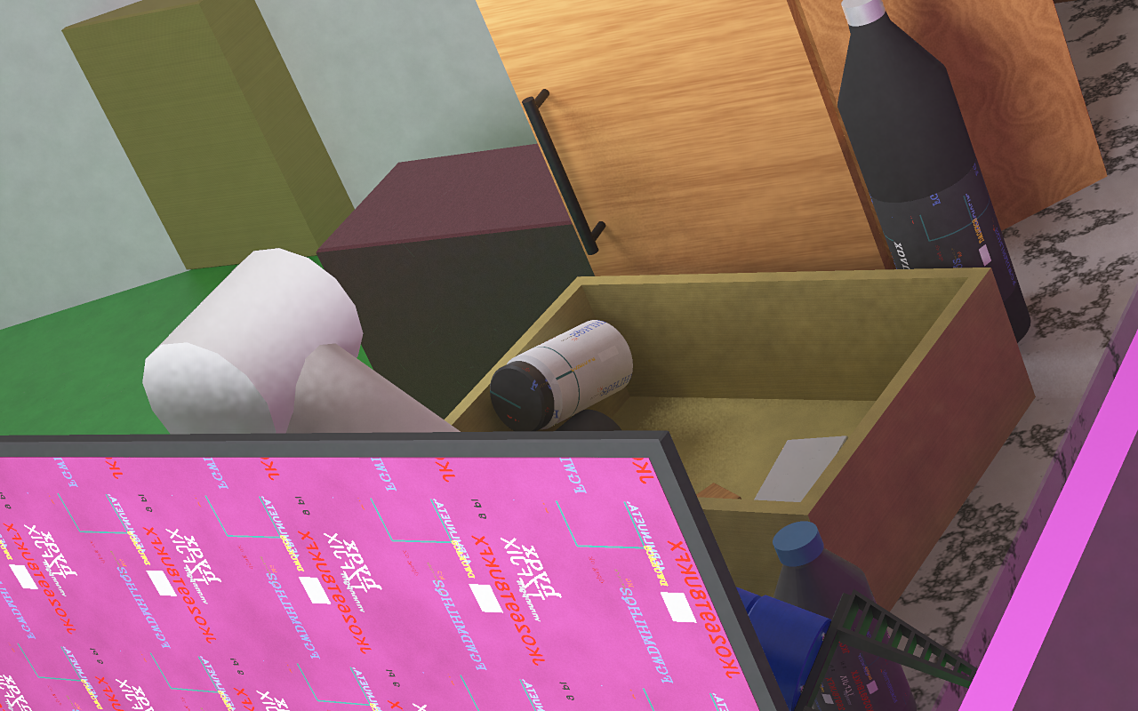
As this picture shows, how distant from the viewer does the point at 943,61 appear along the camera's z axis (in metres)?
2.02

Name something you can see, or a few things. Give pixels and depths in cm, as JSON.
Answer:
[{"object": "bottle", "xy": [919, 156], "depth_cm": 184.4}]

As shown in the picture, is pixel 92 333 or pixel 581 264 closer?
pixel 581 264

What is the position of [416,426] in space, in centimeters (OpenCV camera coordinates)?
(-9.3, 4.3, 147.2)

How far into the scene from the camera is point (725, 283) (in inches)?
76.62

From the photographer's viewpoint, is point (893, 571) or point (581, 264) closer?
point (893, 571)

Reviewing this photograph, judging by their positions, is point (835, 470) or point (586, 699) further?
point (835, 470)

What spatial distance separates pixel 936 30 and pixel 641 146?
27.5 cm

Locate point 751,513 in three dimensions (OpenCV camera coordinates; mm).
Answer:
(125, 108, 1644)

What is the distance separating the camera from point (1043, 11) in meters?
2.03

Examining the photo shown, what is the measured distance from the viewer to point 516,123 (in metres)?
4.92

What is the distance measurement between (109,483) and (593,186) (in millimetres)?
977

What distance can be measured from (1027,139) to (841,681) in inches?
27.30

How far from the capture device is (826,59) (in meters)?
1.99

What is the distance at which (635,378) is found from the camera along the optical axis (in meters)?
2.08

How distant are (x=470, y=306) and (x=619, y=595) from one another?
8.143 ft

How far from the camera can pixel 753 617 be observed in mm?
1424

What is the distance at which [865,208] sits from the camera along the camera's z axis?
6.738ft
